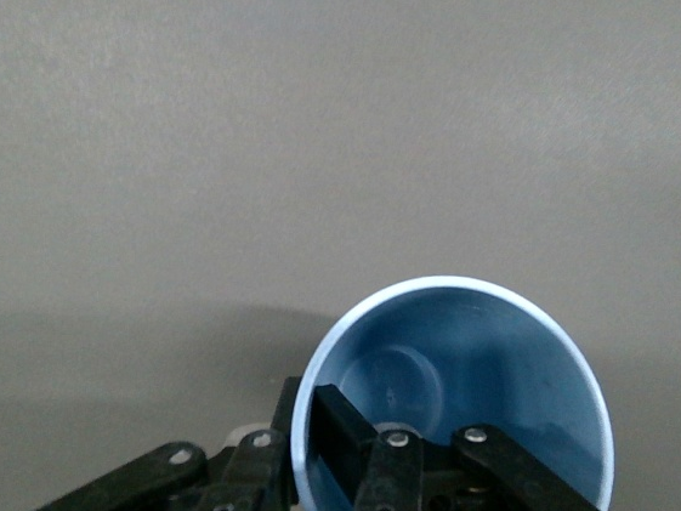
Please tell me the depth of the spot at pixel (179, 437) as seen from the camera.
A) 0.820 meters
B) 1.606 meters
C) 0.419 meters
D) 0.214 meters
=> D
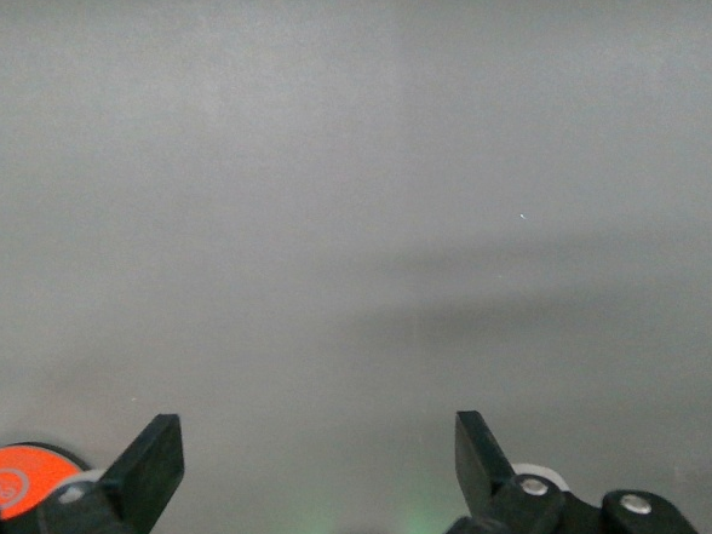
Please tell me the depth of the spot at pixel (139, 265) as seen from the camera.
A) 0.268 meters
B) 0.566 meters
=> B
